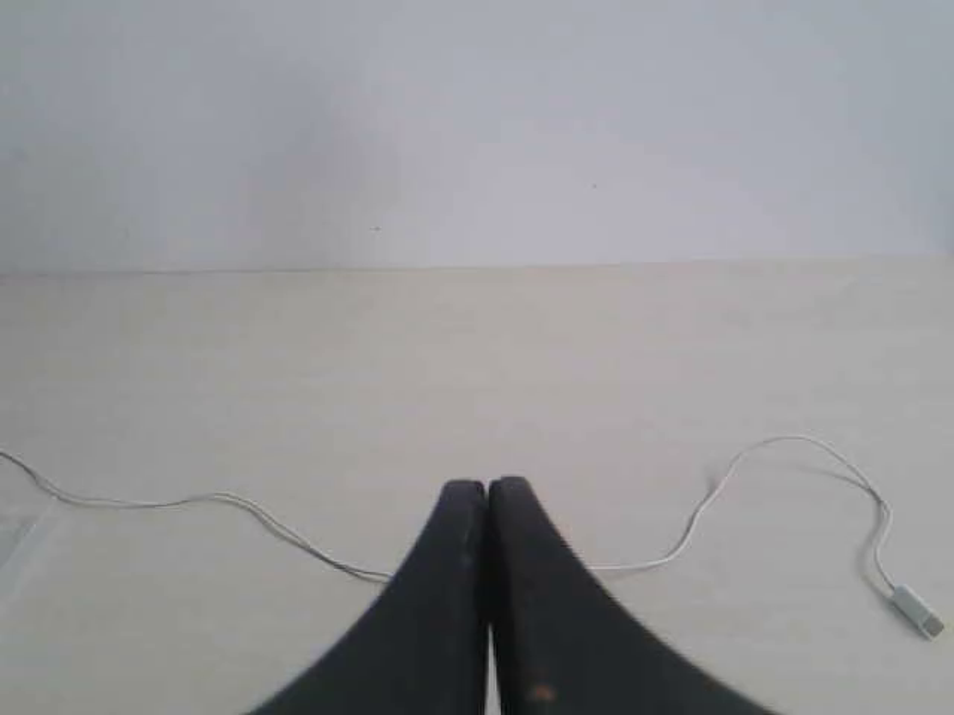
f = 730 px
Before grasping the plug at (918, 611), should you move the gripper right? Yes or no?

yes

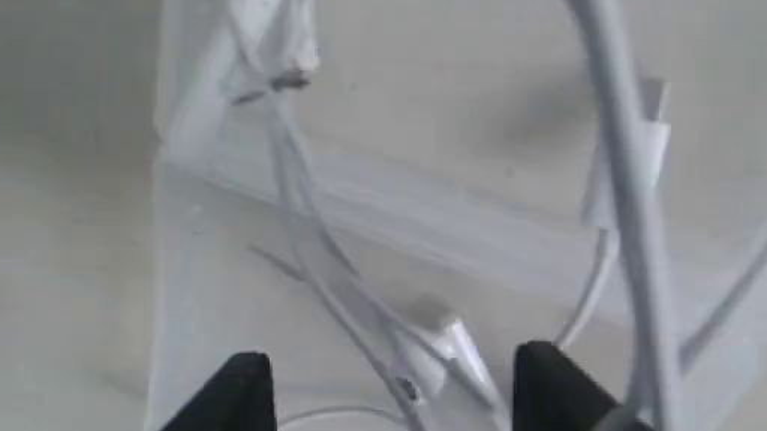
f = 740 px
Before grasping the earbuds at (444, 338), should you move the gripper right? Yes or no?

yes

